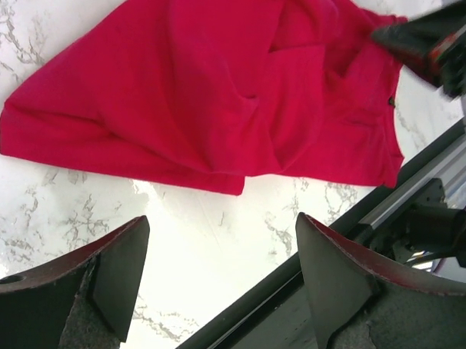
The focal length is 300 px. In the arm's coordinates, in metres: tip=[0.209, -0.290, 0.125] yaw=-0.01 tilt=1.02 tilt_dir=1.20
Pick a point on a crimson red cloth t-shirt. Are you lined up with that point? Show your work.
Crimson red cloth t-shirt: pixel (198, 94)
Where the gripper would land if lowered straight down: (153, 213)
Gap right in the image ≈ 0.015 m
Gap up in the image ≈ 0.085 m
Image right, in the arm's axes = (cos(yaw), sin(yaw)) = (cos(-0.01), sin(-0.01)) = (1.000, -0.010)
Image up, in the arm's axes = (-sin(yaw), cos(yaw)) = (0.010, 1.000)
Move = gap right × image right + gap up × image up = 0.015 × (1.000, -0.010) + 0.085 × (0.010, 1.000) = (0.016, 0.085) m
Target = tip + move = (0.209, -0.290) + (0.016, 0.085) = (0.225, -0.205) m
Length of the move = √(0.016² + 0.085²) = 0.086 m
Lined up (within 0.02 m)? 0.086 ≥ 0.02, so no
